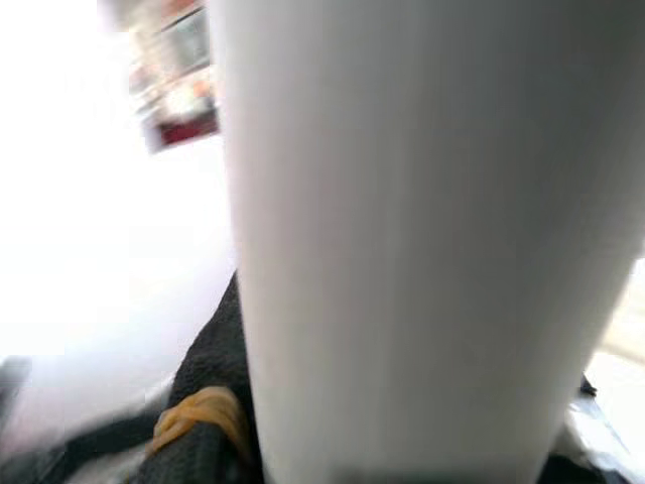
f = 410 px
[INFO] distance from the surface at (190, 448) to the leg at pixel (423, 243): 0.047 meters.
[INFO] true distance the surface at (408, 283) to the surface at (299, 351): 0.020 meters.
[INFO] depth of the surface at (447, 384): 0.058 meters.
